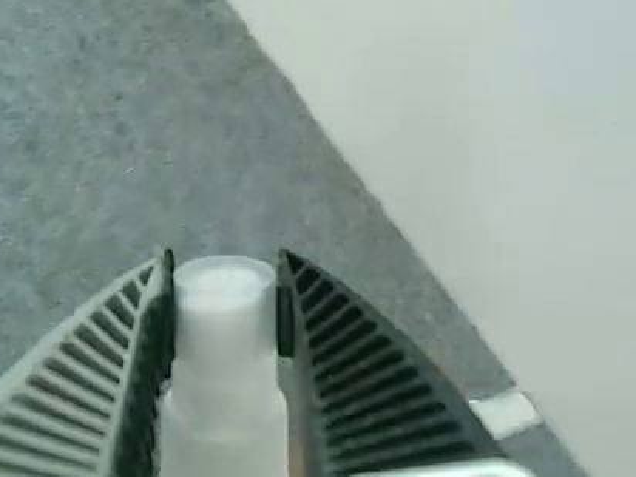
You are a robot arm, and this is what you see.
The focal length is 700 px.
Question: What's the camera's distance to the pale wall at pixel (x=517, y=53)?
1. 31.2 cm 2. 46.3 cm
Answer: 2.

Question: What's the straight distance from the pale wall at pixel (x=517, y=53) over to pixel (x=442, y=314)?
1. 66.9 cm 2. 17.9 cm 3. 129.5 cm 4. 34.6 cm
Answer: 2.

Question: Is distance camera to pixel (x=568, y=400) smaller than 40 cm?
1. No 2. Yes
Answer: 1.

